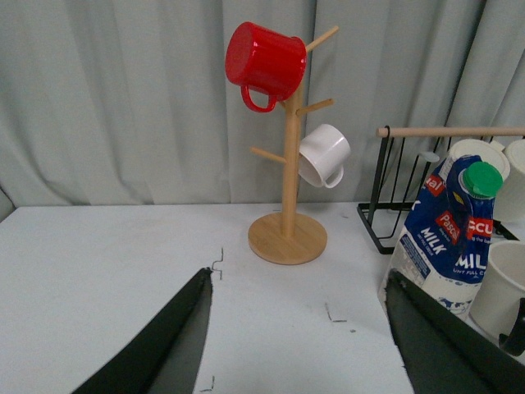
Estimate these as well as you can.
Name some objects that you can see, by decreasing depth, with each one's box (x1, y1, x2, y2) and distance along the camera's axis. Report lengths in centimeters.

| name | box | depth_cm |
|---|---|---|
| black dish rack | [357, 126, 525, 254] | 51.8 |
| wooden mug tree | [249, 26, 339, 265] | 51.2 |
| gray curtain | [0, 0, 525, 212] | 48.4 |
| white mug | [493, 140, 525, 222] | 45.1 |
| white mug | [299, 124, 350, 188] | 45.0 |
| white mug | [449, 139, 510, 181] | 42.7 |
| white mug | [470, 241, 525, 355] | 35.3 |
| red mug | [225, 21, 307, 112] | 34.3 |
| blue milk carton | [379, 155, 503, 319] | 32.1 |

